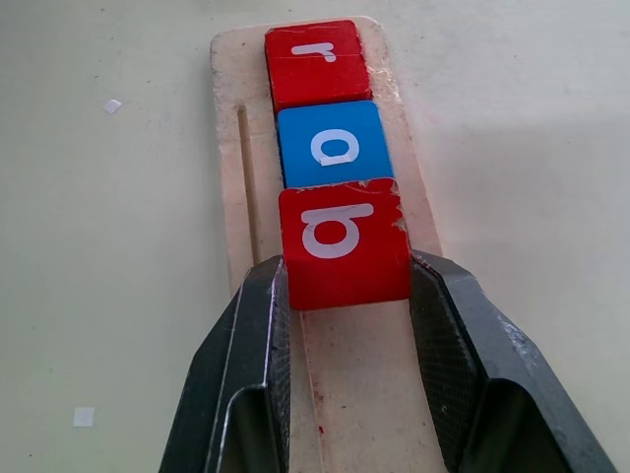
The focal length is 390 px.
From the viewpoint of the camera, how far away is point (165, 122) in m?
0.13

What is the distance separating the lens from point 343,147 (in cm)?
11.5

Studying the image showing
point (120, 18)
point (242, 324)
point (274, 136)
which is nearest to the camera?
point (242, 324)

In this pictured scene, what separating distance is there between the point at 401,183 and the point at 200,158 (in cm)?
6.4

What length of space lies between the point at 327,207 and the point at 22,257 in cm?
9.4

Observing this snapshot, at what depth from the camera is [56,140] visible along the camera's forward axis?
12.8 centimetres

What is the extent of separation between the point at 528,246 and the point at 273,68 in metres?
0.10

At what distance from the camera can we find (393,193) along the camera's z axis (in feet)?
0.32

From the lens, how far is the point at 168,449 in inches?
2.02

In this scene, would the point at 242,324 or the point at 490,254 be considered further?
the point at 490,254

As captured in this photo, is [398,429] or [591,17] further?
[591,17]

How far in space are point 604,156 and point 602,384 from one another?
7.3 cm

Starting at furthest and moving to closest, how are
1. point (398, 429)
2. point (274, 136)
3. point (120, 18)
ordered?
point (120, 18), point (274, 136), point (398, 429)

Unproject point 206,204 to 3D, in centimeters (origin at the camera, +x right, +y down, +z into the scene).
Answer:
(-3.2, -1.0, 12.0)

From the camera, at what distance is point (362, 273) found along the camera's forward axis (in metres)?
0.09

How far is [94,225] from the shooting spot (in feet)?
0.39

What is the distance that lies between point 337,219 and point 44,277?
0.09 meters

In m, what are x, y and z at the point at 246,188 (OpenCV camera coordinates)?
(-0.019, -0.014, 0.117)

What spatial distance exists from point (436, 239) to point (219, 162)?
0.07 meters

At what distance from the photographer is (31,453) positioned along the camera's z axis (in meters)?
0.10

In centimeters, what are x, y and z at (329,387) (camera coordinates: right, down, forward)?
(0.5, 4.0, 10.1)

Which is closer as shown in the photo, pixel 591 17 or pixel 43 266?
pixel 43 266

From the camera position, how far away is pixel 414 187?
0.381 ft
